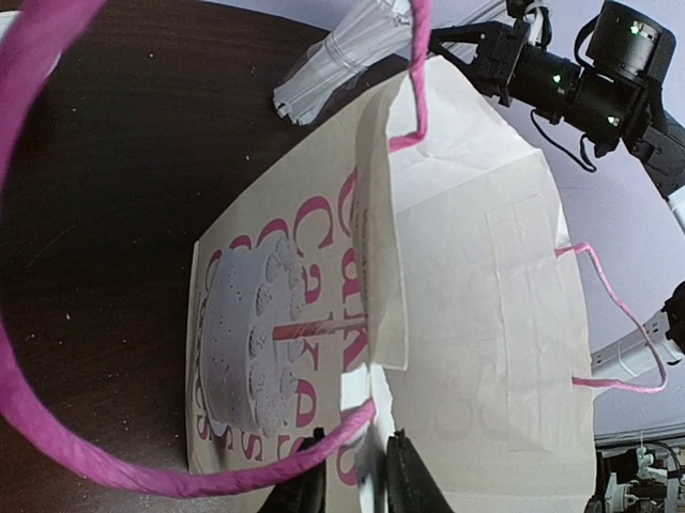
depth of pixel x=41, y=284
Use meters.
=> approx. 0.210 m
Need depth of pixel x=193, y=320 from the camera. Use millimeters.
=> approx. 276 mm
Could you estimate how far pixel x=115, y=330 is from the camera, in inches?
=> approx. 9.6 in
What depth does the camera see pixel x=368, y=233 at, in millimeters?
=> approx. 109 mm
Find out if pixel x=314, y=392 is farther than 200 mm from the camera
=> no
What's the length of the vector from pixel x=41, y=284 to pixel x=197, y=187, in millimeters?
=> approx. 177 mm
